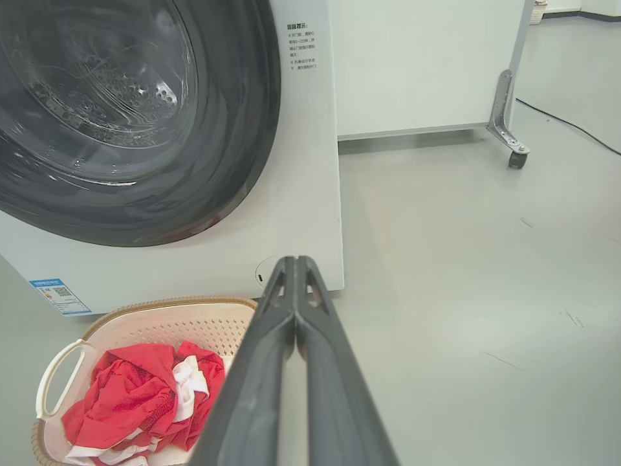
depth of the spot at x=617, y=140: 104 centimeters
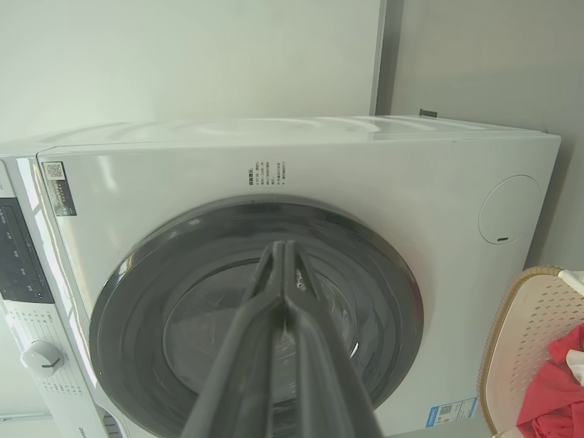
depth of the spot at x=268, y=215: 40 centimeters
